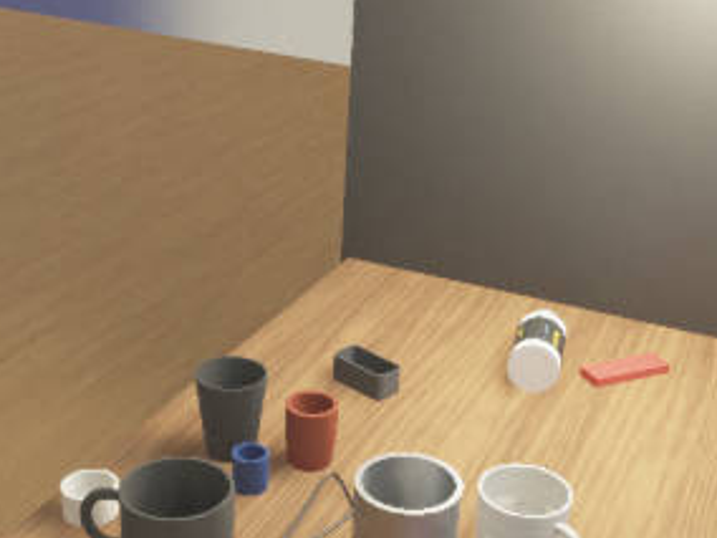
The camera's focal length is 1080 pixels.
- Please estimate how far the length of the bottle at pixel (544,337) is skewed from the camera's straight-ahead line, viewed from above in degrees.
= 13
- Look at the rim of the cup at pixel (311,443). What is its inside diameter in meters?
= 0.042
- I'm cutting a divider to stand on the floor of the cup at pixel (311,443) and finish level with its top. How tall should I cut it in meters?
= 0.060
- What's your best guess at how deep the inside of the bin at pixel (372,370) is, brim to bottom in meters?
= 0.029
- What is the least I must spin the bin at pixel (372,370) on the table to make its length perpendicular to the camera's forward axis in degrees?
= 44
